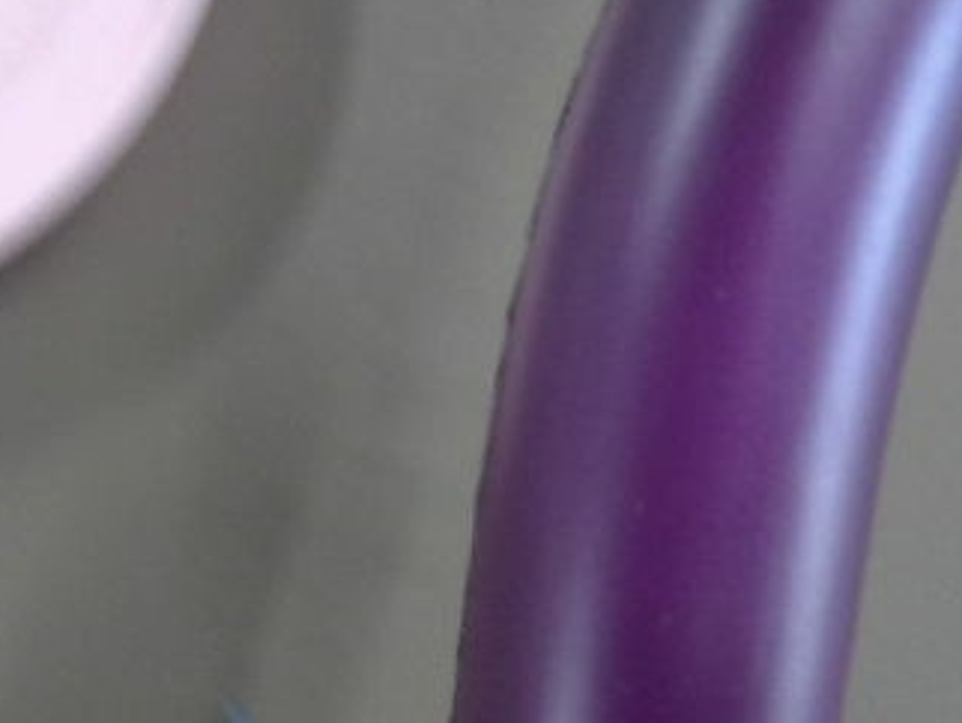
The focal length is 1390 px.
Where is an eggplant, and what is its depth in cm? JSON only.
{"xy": [793, 46], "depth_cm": 11.1}
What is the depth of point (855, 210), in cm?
11.1
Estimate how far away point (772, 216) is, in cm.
11.0
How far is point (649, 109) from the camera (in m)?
0.114
